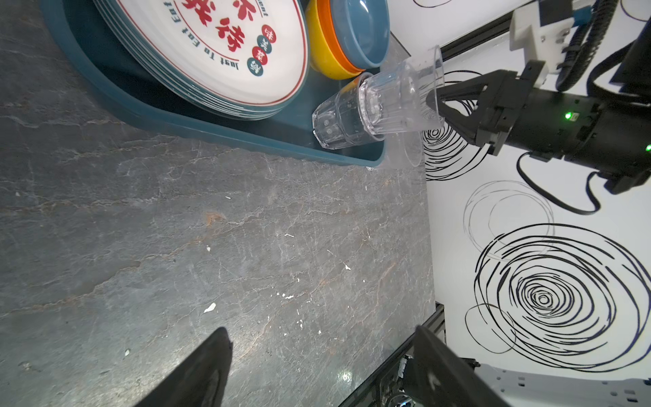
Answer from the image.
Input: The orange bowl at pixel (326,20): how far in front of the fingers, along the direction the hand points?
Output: Roughly 11.0 inches.
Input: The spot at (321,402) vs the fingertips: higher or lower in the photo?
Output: Lower.
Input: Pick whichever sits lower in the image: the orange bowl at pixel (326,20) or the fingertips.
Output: The fingertips.
